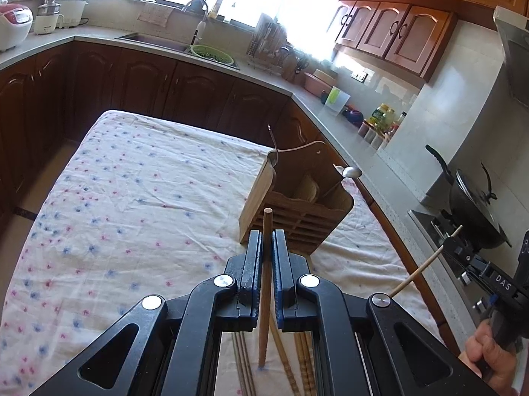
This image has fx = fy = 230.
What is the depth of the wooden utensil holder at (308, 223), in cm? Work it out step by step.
Real size ≈ 16.3 cm
Edge pixels: (252, 187), (352, 204)
Size in pixels = √((352 − 252)² + (204 − 187)²) = 101 px
Depth = focal length × real size ÷ size in pixels = 230 × 16.3 ÷ 101 = 37.1 cm
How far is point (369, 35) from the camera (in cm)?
116.3
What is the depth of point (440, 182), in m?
0.756
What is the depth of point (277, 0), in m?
1.561
